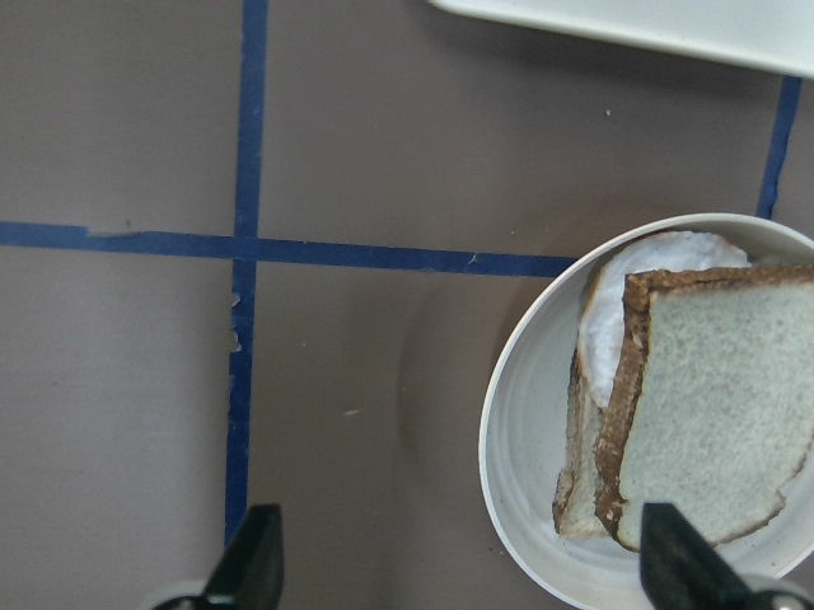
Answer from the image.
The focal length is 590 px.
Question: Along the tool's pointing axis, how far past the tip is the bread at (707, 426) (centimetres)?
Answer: 9.0 cm.

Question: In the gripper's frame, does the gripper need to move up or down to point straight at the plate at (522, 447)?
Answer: Down.

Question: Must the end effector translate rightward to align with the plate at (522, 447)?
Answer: Yes.

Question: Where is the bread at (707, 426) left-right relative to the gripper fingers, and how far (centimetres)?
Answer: Right: 11.4 cm.

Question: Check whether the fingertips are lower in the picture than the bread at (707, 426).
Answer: Yes.

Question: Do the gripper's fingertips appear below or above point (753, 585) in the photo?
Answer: Above.

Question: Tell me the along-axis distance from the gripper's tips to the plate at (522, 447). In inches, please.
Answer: 4.7 in.

